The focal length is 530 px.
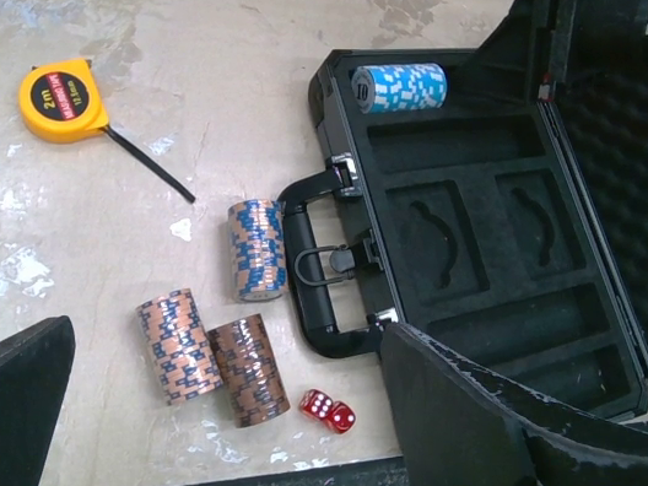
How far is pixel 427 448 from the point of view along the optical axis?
11.3 centimetres

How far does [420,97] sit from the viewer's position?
0.435m

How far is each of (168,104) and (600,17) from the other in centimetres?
30.4

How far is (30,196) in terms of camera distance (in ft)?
1.148

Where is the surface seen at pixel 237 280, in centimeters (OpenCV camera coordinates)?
(-6.2, 2.6, 37.1)

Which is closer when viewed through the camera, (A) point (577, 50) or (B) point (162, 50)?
(A) point (577, 50)

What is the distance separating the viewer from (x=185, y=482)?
34.5 cm

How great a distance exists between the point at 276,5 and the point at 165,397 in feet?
1.176

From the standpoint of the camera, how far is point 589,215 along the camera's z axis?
0.490 m

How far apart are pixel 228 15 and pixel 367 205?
0.218m

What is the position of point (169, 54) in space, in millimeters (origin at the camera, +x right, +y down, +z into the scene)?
(-128, -157, 426)

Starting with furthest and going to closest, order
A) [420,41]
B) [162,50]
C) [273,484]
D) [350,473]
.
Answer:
[420,41]
[162,50]
[350,473]
[273,484]

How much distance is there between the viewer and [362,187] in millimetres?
403

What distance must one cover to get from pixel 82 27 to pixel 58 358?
363 mm

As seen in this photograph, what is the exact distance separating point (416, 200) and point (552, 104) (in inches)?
6.98

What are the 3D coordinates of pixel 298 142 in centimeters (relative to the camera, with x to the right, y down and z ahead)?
(-2.3, -8.5, 45.3)

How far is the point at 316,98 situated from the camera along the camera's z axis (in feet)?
1.468

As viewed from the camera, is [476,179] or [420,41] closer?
[476,179]

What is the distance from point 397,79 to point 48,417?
1.204 feet

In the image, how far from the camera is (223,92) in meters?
0.437

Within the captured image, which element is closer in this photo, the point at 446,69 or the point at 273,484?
the point at 273,484

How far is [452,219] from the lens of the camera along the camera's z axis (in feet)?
1.441

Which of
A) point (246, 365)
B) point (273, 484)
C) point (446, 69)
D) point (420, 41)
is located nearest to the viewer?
point (246, 365)
